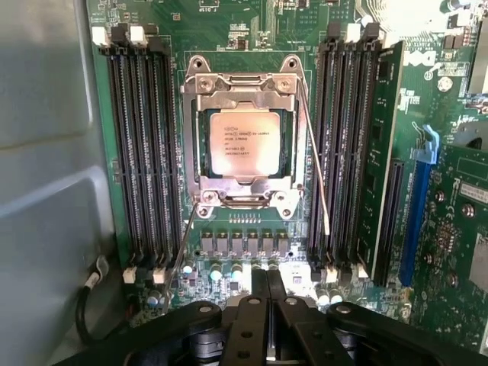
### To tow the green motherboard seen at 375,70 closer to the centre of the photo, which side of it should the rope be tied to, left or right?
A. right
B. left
B

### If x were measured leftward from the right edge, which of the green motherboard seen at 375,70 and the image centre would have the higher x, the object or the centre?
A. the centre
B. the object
A

